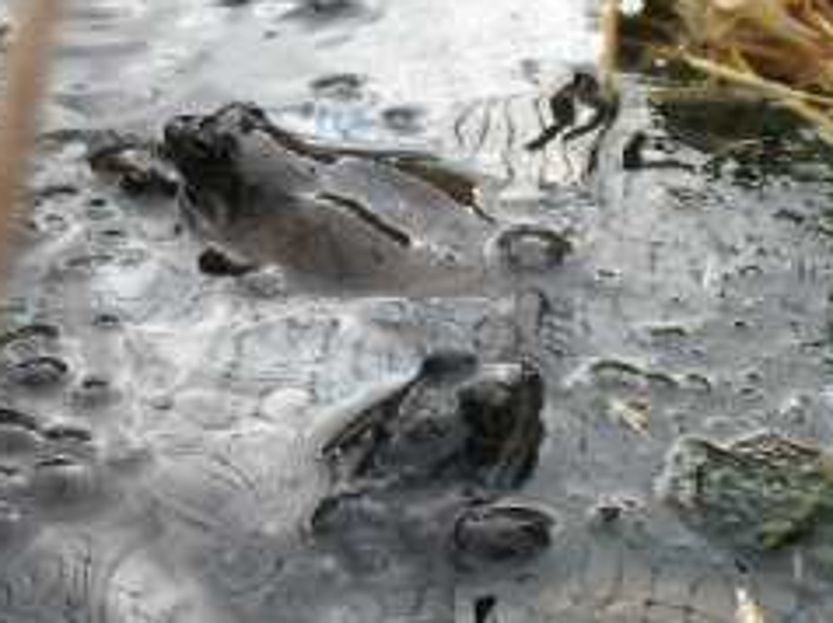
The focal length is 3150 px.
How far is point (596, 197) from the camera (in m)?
0.622
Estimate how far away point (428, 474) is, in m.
0.534
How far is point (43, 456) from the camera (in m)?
0.545
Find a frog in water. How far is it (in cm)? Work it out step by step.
Pixel: (337, 211)
Edge pixels: (162, 152), (558, 264)
Span in pixels = √((558 - 162)² + (264 - 152)²) = 412 px
Actual span ≈ 7.9 cm
Distance from the camera = focal length × actual span / span in pixels = 3150 × 7.9 / 412 = 60.4 cm
